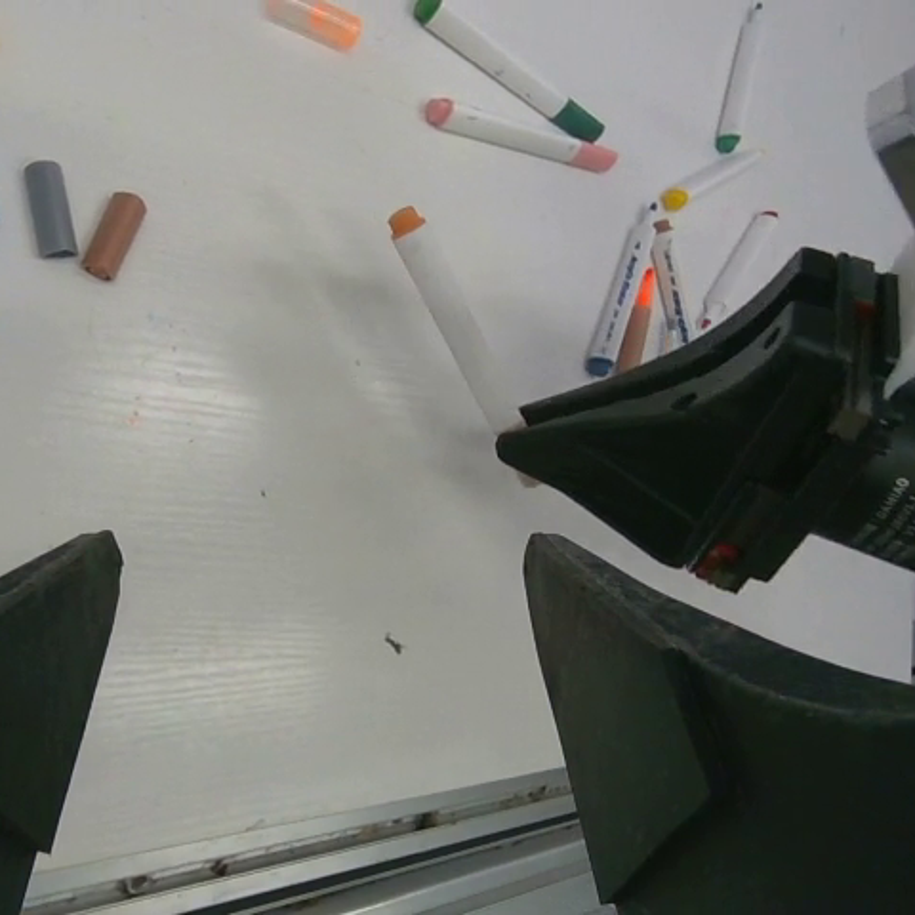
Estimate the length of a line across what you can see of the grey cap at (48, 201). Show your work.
Physical size ~ 3.2 cm
Opposite edges: (41, 160), (58, 255)
Size in the image = sqrt((58 - 41)**2 + (255 - 160)**2) = 97 px
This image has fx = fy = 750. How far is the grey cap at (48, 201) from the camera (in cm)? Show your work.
Depth = focal length * physical size / size in the image = 750 * 3.2 / 97 = 24.7 cm
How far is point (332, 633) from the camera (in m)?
0.313
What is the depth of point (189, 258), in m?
0.280
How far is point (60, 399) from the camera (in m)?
0.255
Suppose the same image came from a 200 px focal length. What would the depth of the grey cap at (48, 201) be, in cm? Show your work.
Depth = focal length * physical size / size in the image = 200 * 3.2 / 97 = 6.6 cm
